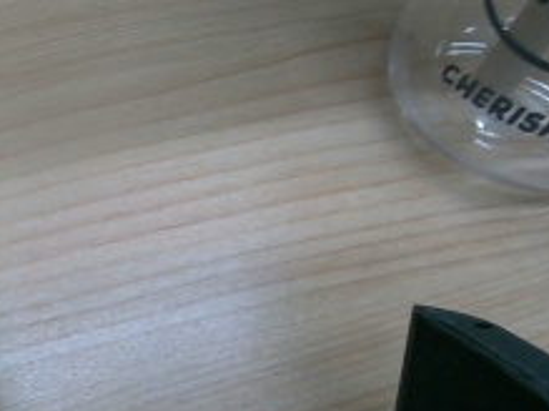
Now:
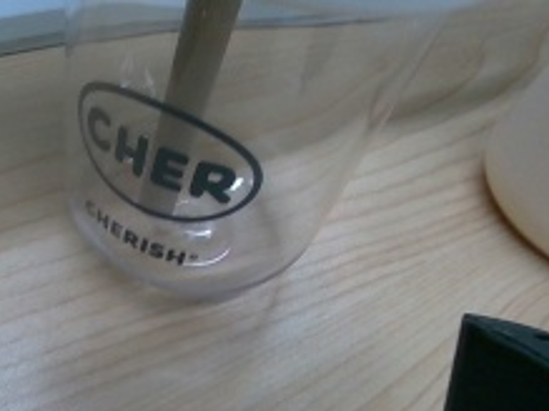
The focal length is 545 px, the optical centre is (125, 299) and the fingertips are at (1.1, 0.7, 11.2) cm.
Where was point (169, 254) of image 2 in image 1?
[546, 127]
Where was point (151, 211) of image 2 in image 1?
out of view
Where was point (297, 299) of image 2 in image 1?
out of view
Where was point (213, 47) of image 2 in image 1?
out of view
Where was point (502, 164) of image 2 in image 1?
out of view
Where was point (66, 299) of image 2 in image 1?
[379, 181]
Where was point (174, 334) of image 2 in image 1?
[498, 230]
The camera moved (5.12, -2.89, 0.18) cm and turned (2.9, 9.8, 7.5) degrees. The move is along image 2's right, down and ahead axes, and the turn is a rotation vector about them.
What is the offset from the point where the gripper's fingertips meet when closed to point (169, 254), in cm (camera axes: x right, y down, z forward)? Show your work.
Same point in image 1: (546, 127)
Lens distortion: small
Without the rotation = (546, 127) rotated by (-2.9, -9.8, -7.5) degrees = (388, 131)
Disparity in x = 388 - 169 = 219 px
Pixels from centre = 388 - 125 = 263 px
Depth = (focal length * move right - pixels from centre * move ahead) / disparity = (545 * 5.12 - 263 * 0.18) / 219 = (2790.4 - 47.34) / 219 = 2743.06 / 219 = 12.5 cm
Right of the camera = (x - centre x) * depth / focal length = (169 - 125) * 12.5 / 545 = 1.0 cm
Down from the camera = (y - centre y) * depth / focal length = (254 - 299) * 12.5 / 545 = -1.0 cm
Offset = (right, down, depth) - fingertips = (1.0, -1.0, 12.5) - (1.1, 0.7, 11.2) = (-0.1, -1.7, 1.3) cm
Would closing now pinch that exact spot? no
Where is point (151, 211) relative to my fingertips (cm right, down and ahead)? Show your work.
Same point in image 1: out of view, so can't triangulate
Depth by eye ~ 11.8 cm
Right of the camera = (x - centre x) * depth / focal length = (151 - 125) * 11.8 / 545 = 0.6 cm
Down from the camera = (y - centre y) * depth / focal length = (211 - 299) * 11.8 / 545 = -1.9 cm
Offset = (right, down, depth) - fingertips = (0.6, -1.9, 11.8) - (1.1, 0.7, 11.2) = (-0.5, -2.6, 0.6) cm
Would closing now pinch that exact spot? no
